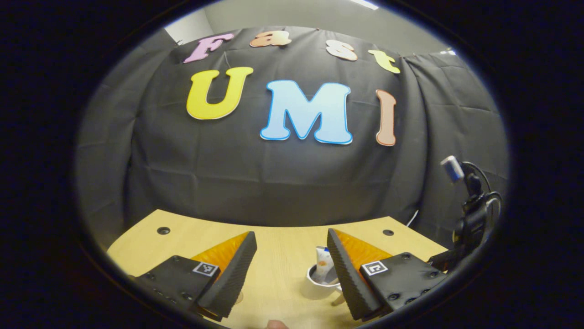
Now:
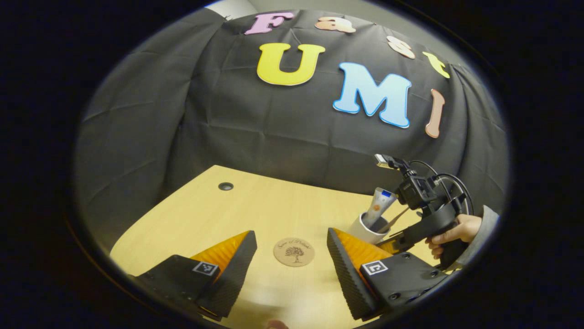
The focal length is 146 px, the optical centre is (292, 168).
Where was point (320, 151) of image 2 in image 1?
[252, 187]
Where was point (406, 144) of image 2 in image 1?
[353, 162]
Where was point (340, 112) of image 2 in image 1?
[269, 141]
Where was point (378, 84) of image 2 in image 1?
[309, 99]
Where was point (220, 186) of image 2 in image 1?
[158, 230]
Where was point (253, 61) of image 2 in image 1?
[184, 95]
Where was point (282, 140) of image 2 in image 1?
[212, 179]
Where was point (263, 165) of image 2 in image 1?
[200, 207]
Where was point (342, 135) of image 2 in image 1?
[274, 166]
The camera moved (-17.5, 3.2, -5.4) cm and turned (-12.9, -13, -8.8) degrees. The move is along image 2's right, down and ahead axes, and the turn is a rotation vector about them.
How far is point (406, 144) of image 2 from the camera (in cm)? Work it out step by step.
Same point in image 1: (353, 162)
Lens distortion: too large to triangulate
Depth by eye ≈ 64.6 cm
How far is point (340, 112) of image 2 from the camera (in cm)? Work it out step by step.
Same point in image 1: (269, 141)
Lens distortion: too large to triangulate
Depth by eye ≈ 65.8 cm
